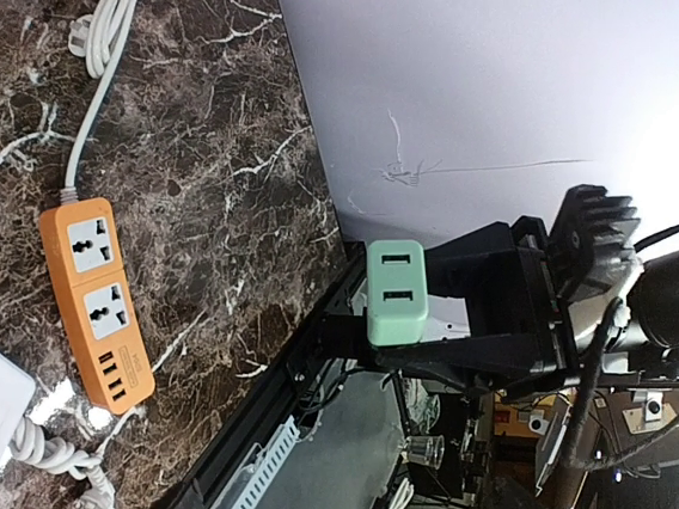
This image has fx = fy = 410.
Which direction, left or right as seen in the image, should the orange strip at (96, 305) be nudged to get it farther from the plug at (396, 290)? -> left
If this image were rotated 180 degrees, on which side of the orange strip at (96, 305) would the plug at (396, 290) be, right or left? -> left
